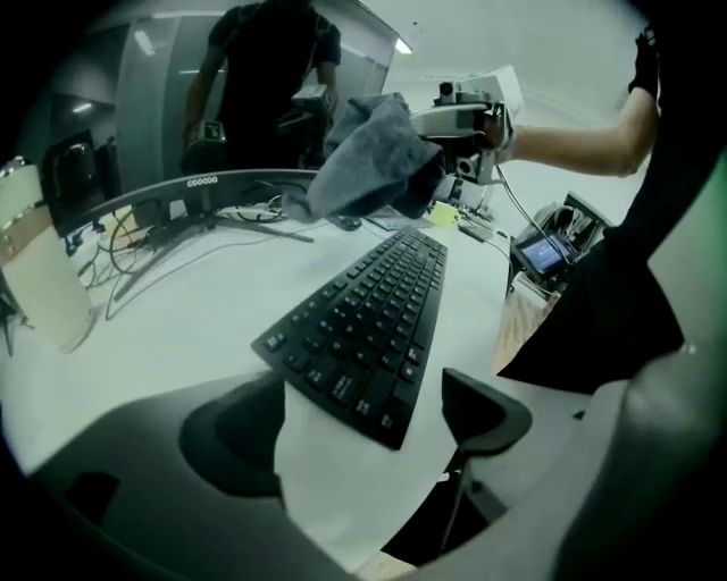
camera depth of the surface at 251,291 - 19 cm.
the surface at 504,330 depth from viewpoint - 146 cm.
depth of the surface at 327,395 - 10 cm.
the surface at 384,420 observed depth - 10 cm.
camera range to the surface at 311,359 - 12 cm.
